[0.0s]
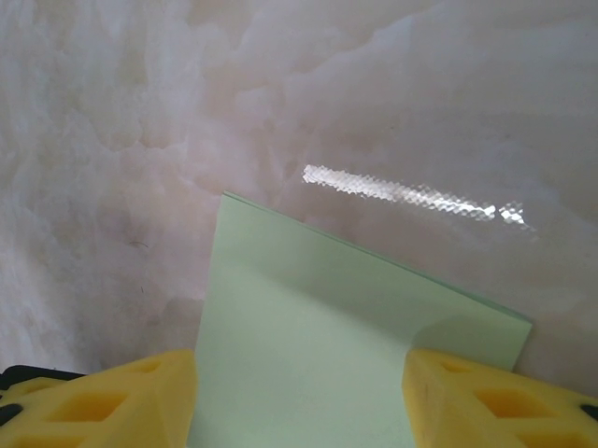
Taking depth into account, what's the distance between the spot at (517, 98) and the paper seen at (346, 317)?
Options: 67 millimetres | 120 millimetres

67 millimetres

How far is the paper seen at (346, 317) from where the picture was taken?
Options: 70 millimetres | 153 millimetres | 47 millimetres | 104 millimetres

104 millimetres

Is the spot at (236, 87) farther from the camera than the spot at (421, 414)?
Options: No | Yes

Yes

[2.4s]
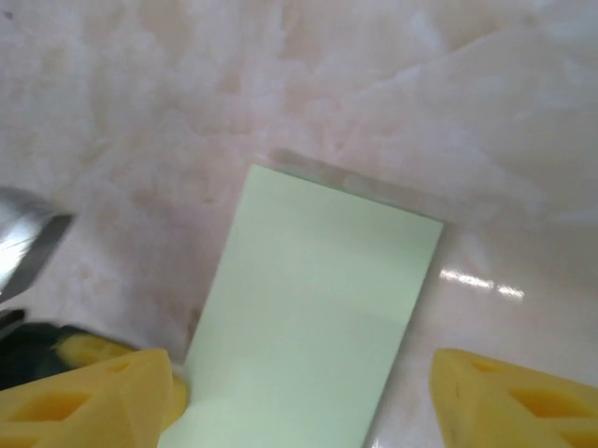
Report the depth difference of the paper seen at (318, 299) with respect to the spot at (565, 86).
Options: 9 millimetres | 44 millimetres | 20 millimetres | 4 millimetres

44 millimetres

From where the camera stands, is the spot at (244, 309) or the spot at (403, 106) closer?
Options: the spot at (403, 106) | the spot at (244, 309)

the spot at (403, 106)

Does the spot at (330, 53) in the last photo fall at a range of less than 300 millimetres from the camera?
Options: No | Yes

Yes

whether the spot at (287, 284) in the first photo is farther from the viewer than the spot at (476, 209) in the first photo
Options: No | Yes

Yes

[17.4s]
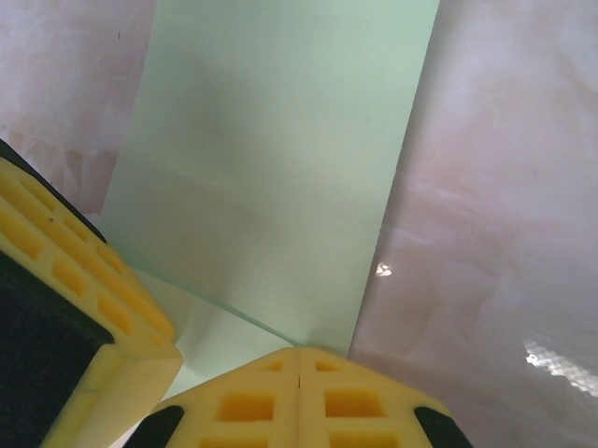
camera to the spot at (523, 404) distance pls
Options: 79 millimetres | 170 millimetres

79 millimetres

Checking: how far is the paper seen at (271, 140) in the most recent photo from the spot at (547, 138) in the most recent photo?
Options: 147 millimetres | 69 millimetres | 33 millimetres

69 millimetres

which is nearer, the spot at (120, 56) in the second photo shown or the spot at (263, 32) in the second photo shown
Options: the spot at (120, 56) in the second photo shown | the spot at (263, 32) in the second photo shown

the spot at (263, 32) in the second photo shown

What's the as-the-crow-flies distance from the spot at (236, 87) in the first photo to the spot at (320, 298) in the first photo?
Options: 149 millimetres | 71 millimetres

71 millimetres

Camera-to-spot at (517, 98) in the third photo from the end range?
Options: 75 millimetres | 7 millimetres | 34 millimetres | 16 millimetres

75 millimetres

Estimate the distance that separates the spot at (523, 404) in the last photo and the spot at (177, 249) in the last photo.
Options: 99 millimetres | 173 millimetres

99 millimetres

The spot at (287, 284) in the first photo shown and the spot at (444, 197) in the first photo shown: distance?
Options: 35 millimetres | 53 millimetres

53 millimetres

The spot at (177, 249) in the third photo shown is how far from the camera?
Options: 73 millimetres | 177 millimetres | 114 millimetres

114 millimetres

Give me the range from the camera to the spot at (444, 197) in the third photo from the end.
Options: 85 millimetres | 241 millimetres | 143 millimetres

85 millimetres

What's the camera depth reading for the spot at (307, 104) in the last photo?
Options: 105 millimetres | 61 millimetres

105 millimetres

